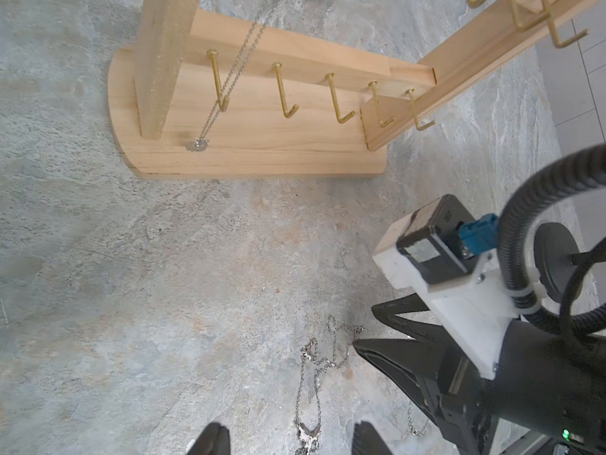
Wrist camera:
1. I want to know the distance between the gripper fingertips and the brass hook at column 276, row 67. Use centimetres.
Approx. 17.4 centimetres.
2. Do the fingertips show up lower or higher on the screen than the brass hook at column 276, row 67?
Lower.
